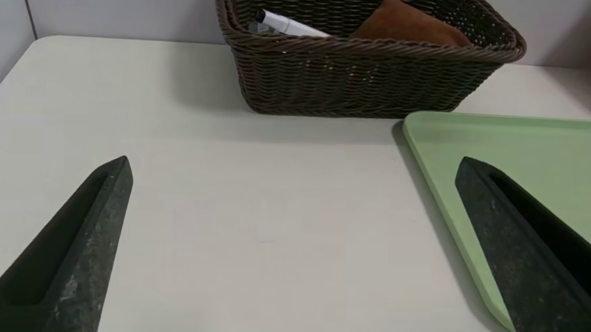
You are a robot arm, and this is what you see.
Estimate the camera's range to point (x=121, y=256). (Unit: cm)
Its depth is about 29.8 centimeters.
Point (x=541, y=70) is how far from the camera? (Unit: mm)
Maybe 638 millimeters.
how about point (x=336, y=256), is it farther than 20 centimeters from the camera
yes
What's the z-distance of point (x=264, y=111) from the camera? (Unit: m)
About 0.456 meters.
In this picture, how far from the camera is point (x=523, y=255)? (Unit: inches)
Estimated at 3.6 inches.
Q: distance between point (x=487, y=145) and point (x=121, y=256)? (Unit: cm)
Around 37.2 centimeters.
